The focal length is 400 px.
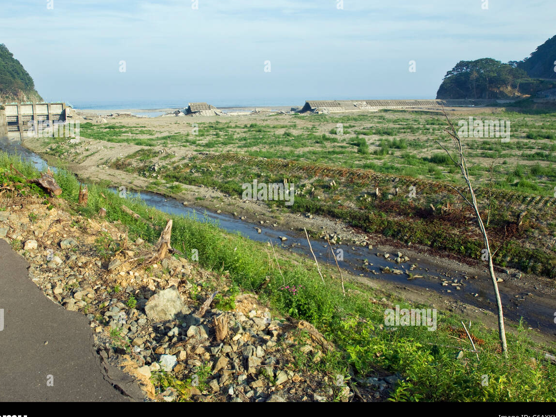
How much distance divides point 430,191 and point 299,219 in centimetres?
574

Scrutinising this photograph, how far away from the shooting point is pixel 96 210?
11.8 m

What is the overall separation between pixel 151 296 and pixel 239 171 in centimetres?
1769

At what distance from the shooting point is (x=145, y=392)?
4.31 m

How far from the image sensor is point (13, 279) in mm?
6382

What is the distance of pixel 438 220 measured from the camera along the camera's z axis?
15.6 meters

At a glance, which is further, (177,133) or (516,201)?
(177,133)

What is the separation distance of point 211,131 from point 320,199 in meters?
27.7

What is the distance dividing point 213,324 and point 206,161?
2097 centimetres

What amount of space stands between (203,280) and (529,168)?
20043 mm

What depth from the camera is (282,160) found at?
24035 mm

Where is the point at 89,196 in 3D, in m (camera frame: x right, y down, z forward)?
(-5.98, -0.38, 12.50)

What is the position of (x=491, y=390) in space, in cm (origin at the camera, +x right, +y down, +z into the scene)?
(238, 202, 447)

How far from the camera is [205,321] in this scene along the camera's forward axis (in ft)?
19.7

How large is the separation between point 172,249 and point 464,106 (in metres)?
69.8

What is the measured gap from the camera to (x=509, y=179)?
1885cm

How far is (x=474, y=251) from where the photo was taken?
13839mm

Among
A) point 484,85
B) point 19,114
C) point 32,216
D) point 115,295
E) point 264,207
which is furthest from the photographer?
point 484,85

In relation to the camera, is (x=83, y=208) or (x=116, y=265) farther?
(x=83, y=208)

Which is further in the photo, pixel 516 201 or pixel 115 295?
pixel 516 201

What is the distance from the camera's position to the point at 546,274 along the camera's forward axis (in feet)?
41.0

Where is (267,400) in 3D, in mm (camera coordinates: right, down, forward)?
(-118, 2203, 4544)

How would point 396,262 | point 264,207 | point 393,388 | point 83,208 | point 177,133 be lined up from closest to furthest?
point 393,388 → point 83,208 → point 396,262 → point 264,207 → point 177,133
